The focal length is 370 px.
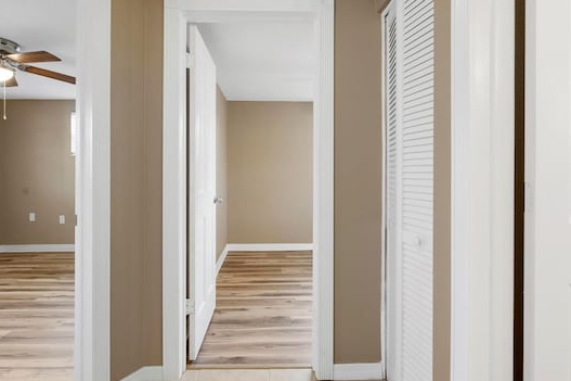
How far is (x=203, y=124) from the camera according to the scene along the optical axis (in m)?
2.51

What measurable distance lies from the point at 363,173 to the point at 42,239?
5.27 meters

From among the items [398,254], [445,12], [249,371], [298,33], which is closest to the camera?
[445,12]

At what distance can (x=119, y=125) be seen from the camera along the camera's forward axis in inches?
73.5

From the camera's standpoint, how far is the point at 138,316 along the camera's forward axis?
1.99m

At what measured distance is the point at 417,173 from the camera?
1.56 meters

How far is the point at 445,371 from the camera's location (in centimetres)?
131

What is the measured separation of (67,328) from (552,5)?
3.38 meters

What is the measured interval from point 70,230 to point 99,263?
4343mm

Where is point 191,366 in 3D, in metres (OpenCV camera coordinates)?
(-0.57, 1.06, 2.21)

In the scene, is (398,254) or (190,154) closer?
(398,254)

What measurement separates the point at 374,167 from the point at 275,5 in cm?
106

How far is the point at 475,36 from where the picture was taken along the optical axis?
1.14m

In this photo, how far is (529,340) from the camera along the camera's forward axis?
117 cm

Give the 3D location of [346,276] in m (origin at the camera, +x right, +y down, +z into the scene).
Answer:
(0.34, 0.49, 2.11)

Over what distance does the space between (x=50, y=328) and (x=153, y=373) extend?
132cm

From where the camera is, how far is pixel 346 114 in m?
2.09

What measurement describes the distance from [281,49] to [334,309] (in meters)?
2.25

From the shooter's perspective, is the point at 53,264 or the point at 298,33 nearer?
the point at 298,33

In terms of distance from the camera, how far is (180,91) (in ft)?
6.62

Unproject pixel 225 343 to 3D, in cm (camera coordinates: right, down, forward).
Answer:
(-41, 105, 252)

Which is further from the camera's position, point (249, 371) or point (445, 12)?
point (249, 371)

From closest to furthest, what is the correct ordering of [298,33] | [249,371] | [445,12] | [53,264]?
[445,12]
[249,371]
[298,33]
[53,264]
